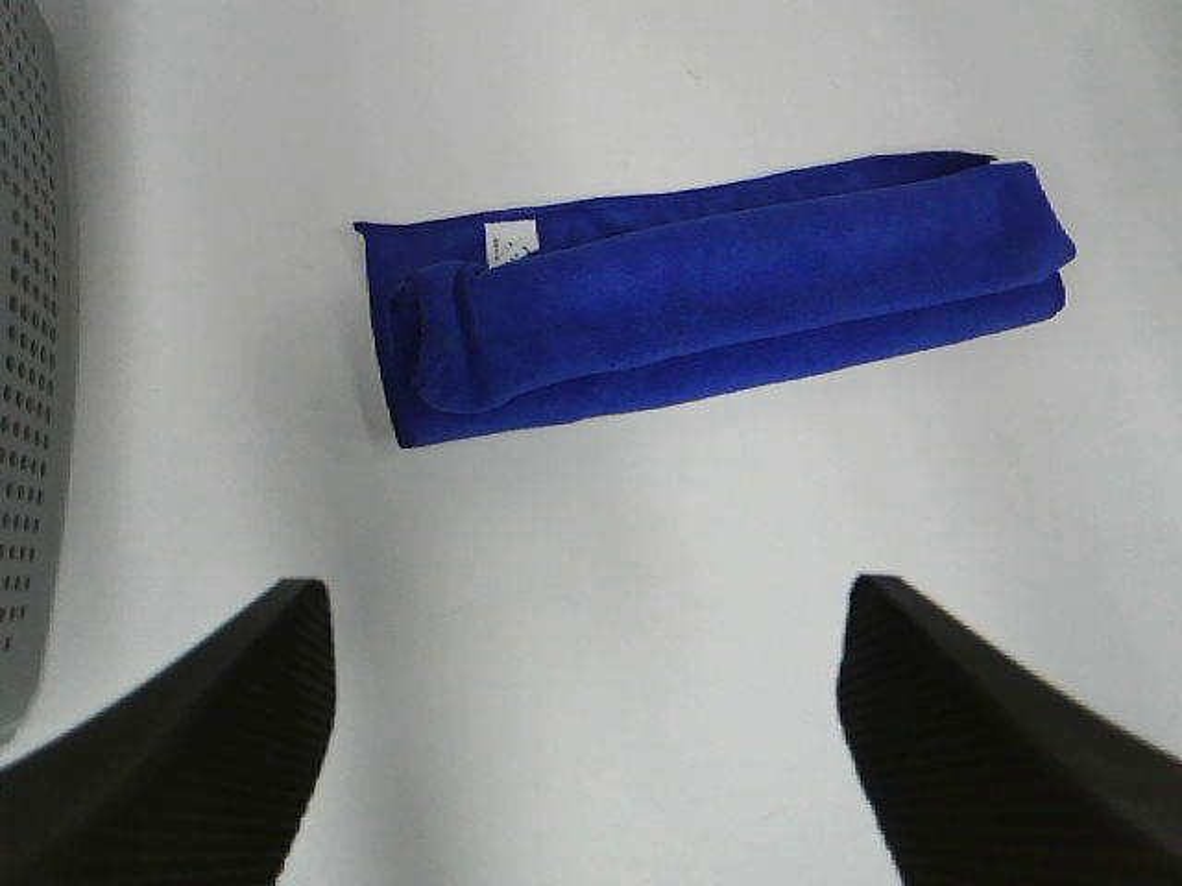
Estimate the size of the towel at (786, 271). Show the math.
Actual size ≈ 34.7 cm
Edge pixels: (376, 336), (1062, 229)
Apparent size = √((1062 − 376)² + (336 − 229)²) = 694 px
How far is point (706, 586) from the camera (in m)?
0.422
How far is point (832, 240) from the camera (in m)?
0.430
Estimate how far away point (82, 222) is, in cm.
39.1
